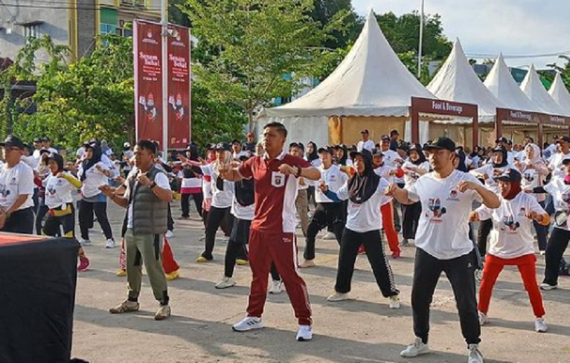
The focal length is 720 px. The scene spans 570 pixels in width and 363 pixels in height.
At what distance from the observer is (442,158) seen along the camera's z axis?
18.4 ft

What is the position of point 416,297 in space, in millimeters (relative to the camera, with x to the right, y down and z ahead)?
(1050, 930, 5809)

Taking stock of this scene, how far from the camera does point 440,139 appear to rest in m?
5.63

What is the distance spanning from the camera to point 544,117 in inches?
1083

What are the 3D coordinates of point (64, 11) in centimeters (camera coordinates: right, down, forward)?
(-1224, -940, 4016)

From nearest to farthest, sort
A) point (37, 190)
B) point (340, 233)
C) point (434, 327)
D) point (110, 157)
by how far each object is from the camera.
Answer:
point (434, 327) < point (340, 233) < point (37, 190) < point (110, 157)

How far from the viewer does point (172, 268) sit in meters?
9.29

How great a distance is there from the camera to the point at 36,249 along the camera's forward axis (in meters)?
3.89

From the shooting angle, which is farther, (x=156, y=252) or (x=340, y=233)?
(x=340, y=233)

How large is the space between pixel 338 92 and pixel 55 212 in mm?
13363

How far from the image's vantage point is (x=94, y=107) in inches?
877

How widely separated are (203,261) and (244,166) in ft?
12.8

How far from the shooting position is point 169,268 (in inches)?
365

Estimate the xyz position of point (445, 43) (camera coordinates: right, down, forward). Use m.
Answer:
(13.56, -11.66, 61.19)

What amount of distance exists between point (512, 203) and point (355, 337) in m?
2.02

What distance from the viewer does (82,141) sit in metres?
23.2

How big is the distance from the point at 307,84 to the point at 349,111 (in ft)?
28.8

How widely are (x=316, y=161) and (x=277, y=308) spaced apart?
5.59 meters

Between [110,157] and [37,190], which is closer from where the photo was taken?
[37,190]

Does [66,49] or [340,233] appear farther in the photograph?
[66,49]

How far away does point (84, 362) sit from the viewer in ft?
14.1

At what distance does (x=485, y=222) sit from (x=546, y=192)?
936mm

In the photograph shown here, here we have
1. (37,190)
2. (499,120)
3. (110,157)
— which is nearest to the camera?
(37,190)
